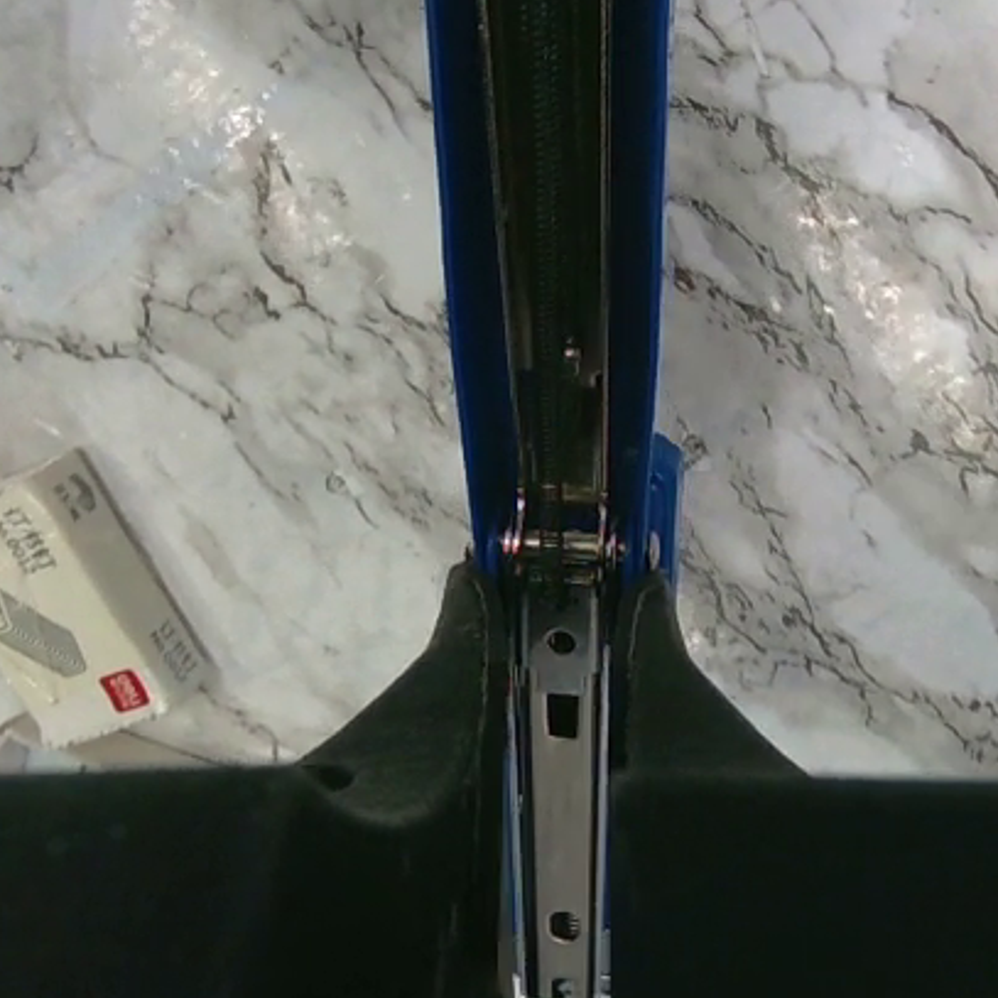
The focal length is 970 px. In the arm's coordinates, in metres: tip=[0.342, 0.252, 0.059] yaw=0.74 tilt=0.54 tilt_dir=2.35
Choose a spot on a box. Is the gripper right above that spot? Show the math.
Box: at (35, 557)
Going straight down, the gripper lands at: (577, 593)
Gap right in the picture ≈ -0.105 m
Gap up in the picture ≈ -0.007 m (measured parallel to the ground, though from here the point appears above the landing spot)
Picture right, in the arm's axes = (cos(yaw), sin(yaw)) = (cos(0.74), sin(0.74)) = (0.738, 0.674)
Picture up, in the arm's axes = (-sin(yaw), cos(yaw)) = (-0.674, 0.738)
Move = gap right · picture right + gap up · picture up = -0.105 · (0.738, 0.674) + (-0.007) · (-0.674, 0.738) = (-0.073, -0.076) m
New position = tip + move = (0.342, 0.252) + (-0.073, -0.076) = (0.269, 0.176) m
Length of the move = √((-0.073)² + (-0.076)²) = 0.105 m
Lined up (within 0.02 m)? 0.105 ≥ 0.02, so no
